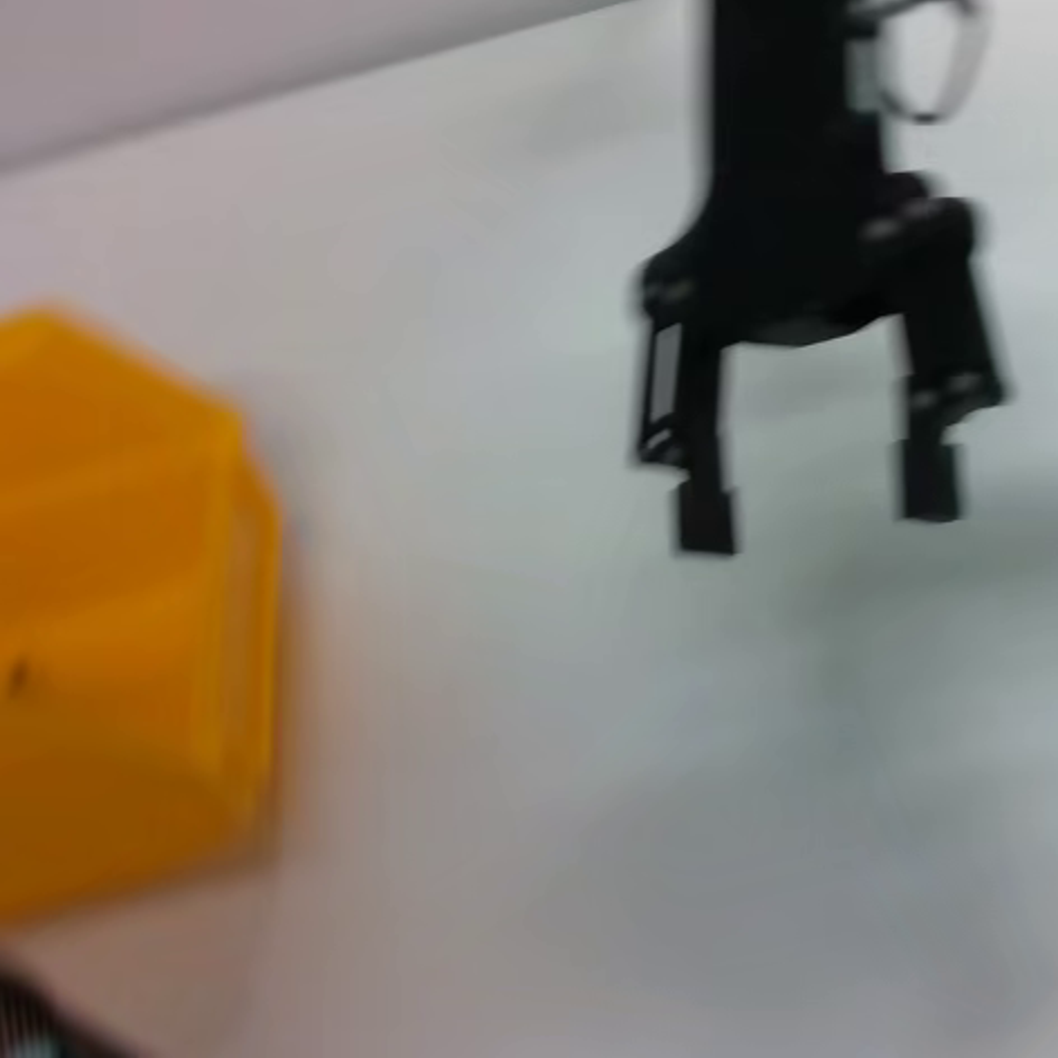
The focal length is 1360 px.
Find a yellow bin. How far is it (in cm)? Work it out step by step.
Position in the image: (137, 530)
Endpoints: (136, 362), (136, 884)
Size in pixels = 884 - 362 = 522 px
True size: about 16.4 cm
Distance = focal length * true size / size in pixels = 1360 * 16.4 / 522 = 42.7 cm
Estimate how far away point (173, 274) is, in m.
0.63
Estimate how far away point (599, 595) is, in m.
0.46
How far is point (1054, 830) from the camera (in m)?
0.38
